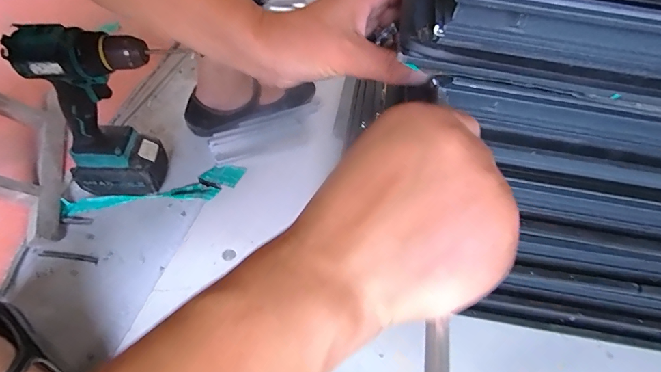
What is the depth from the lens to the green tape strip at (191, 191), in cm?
60.9
